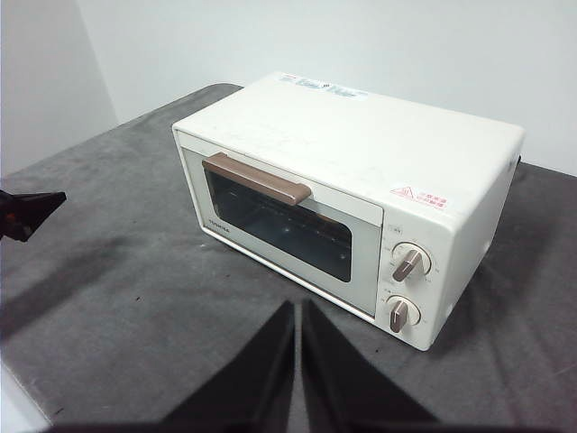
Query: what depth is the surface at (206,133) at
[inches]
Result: About 19.0 inches.
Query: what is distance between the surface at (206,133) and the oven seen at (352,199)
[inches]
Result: Around 8.1 inches, point to point.
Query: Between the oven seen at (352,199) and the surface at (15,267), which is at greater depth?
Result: Probably the surface at (15,267).
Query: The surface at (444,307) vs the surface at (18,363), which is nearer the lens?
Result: The surface at (444,307) is nearer.
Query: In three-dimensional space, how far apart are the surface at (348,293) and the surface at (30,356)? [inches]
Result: 15.4 inches
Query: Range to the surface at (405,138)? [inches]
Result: Roughly 17.6 inches from the viewpoint.
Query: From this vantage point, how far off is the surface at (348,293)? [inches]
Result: Around 18.7 inches.
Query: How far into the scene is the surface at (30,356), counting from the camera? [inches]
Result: It's 19.4 inches away.
